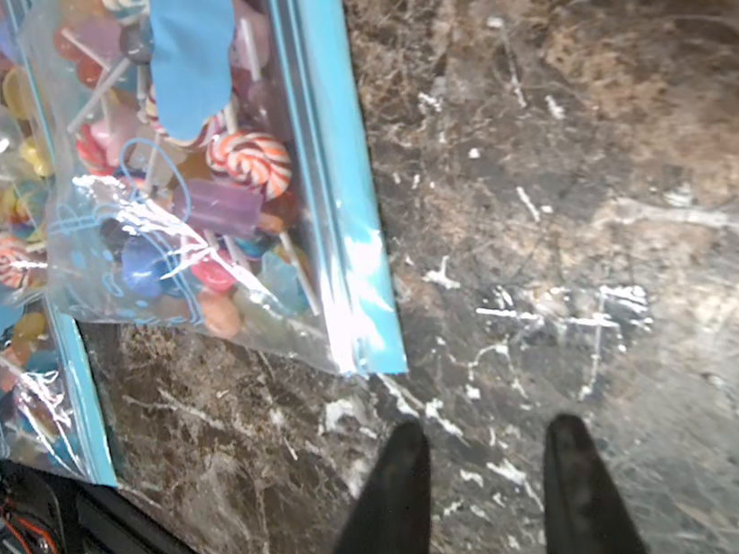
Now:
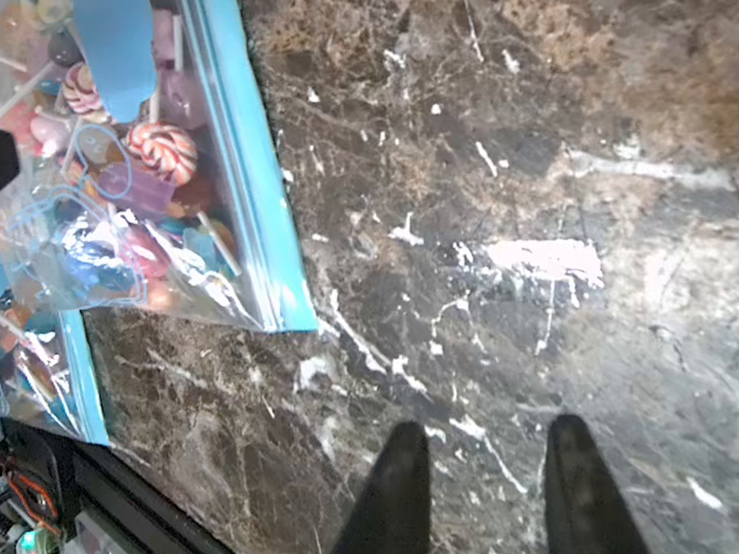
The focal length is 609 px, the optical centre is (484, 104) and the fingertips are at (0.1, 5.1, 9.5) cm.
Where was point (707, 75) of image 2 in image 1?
out of view
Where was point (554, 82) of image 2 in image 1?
[601, 129]
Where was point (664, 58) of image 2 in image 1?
[718, 108]
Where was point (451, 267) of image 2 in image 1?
[490, 311]
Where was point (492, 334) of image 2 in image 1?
[533, 379]
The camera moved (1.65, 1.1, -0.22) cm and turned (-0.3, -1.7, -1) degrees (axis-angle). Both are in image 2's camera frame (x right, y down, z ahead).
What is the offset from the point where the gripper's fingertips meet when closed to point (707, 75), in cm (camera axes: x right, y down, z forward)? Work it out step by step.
In image 1: out of view, so can't triangulate
Depth by eye ≈ 13.7 cm
Right of the camera = (x - centre x) × depth / focal length = (707 - 484) × 13.7 / 609 = 5.0 cm
Down from the camera = (y - centre y) × depth / focal length = (75 - 104) × 13.7 / 609 = -0.7 cm
From the fingertips = (right, down, depth) - fingertips = (5.0, -0.7, 13.7) - (0.1, 5.1, 9.5) = (4.9, -5.8, 4.2) cm
Between the fingers? no
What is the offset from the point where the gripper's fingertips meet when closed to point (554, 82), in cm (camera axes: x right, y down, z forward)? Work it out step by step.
In image 1: (601, 129)
Lens distortion: small
Corrected for the turn = (601, 129) rotated by (0.3, 1.7, 1) degrees = (619, 128)
Parallax in x = 619 - 554 = 65 px
Pixels from centre = 619 - 484 = 135 px
Depth = (focal length × move right - pixels from centre × move ahead) / parallax = (609 × 1.65 - 135 × (-0.22)) / 65 = (1004.85 - (-29.7)) / 65 = 1034.55 / 65 = 15.9 cm
Right of the camera = (x - centre x) × depth / focal length = (554 - 484) × 15.9 / 609 = 1.8 cm
Down from the camera = (y - centre y) × depth / focal length = (82 - 104) × 15.9 / 609 = -0.6 cm
From the fingertips = (right, down, depth) - fingertips = (1.8, -0.6, 15.9) - (0.1, 5.1, 9.5) = (1.7, -5.7, 6.4) cm
Between the fingers? no
